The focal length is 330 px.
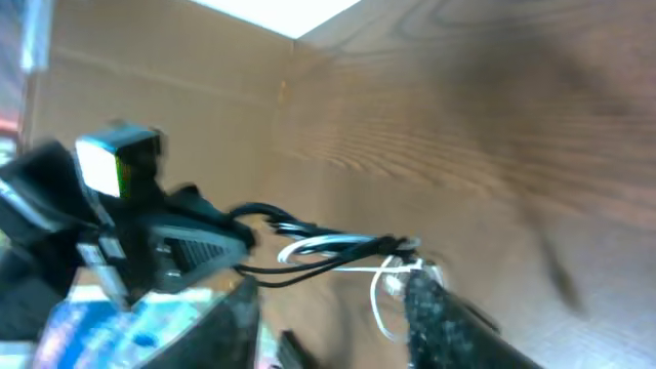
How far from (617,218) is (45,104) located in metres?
1.050

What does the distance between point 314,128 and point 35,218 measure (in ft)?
1.940

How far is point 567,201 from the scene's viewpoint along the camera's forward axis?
0.300 metres

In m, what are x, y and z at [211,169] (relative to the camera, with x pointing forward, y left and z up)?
(0.963, 0.328, 0.039)

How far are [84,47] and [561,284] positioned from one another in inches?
40.11

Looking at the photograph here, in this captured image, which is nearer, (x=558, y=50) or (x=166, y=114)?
(x=558, y=50)

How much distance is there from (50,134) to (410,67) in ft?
2.749

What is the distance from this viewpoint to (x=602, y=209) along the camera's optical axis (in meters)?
0.276

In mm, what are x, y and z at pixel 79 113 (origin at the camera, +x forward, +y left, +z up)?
(805, 600, 170)

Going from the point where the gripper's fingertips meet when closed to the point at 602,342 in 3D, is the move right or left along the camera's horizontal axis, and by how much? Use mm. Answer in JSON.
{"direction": "right", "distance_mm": 222}

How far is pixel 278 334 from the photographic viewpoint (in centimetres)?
80.6

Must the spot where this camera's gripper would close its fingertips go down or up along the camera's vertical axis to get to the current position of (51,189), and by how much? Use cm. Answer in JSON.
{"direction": "up", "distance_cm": 3.0}

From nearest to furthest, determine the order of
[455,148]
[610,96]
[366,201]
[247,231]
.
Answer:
[247,231] → [610,96] → [455,148] → [366,201]

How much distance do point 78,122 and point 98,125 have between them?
0.139 feet

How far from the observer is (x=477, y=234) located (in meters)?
0.375

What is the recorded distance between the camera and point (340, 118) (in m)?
0.687

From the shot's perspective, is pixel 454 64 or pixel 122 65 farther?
pixel 122 65

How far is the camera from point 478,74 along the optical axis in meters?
0.405

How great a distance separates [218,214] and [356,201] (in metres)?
0.364

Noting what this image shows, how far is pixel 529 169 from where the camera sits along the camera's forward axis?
33.5cm

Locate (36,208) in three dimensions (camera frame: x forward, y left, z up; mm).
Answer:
(257, 225, -20)

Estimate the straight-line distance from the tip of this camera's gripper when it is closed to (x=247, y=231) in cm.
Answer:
16.1

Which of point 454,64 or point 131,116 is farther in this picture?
point 131,116

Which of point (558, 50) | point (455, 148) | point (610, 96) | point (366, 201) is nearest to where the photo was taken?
point (610, 96)

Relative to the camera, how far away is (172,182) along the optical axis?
0.921 m

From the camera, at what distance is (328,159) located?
0.710 metres

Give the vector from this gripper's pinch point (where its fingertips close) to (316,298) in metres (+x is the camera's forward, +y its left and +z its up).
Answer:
(0.576, 0.018, -0.199)
